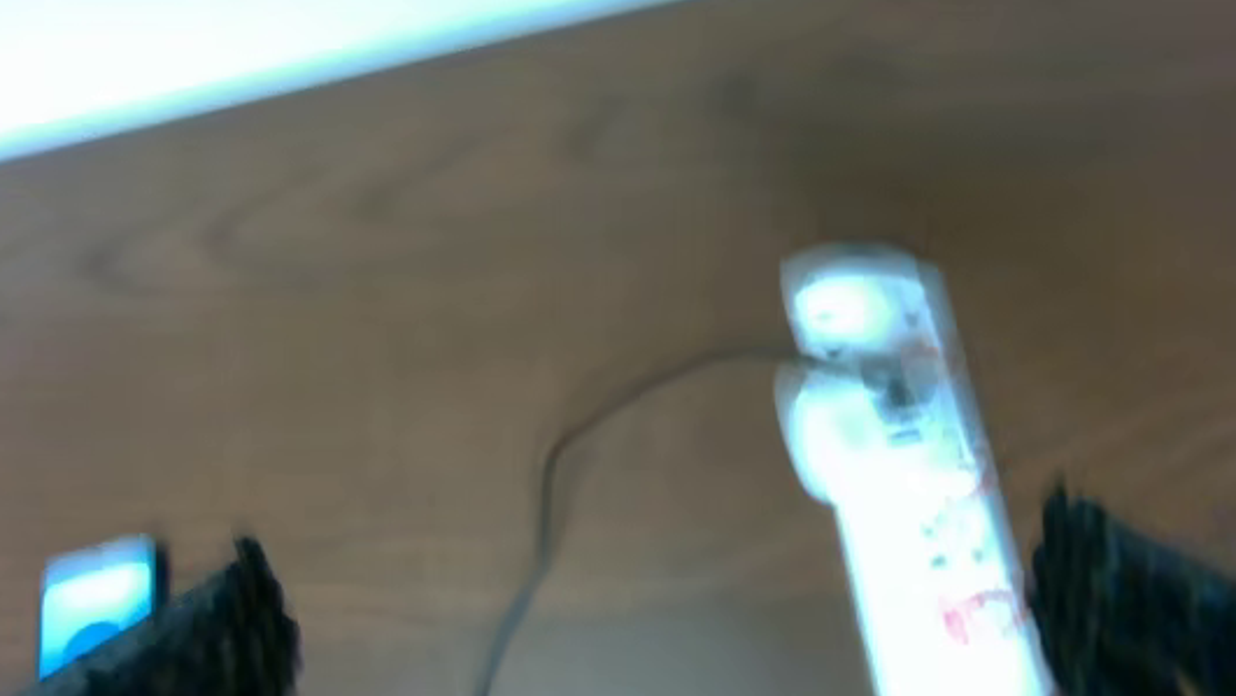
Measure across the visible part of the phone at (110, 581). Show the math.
True span ≈ 7.5 cm
Endpoints: (39, 624), (159, 552)
Span in pixels = sqrt((159 - 39)^2 + (624 - 552)^2) = 140 px
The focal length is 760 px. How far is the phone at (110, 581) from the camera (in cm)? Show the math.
Depth = focal length * true span / span in pixels = 760 * 7.5 / 140 = 40.7 cm
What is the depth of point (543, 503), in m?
0.39
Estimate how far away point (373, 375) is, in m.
0.43
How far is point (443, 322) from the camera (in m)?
0.43
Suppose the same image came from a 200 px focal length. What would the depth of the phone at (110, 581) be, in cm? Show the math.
Depth = focal length * true span / span in pixels = 200 * 7.5 / 140 = 10.7 cm
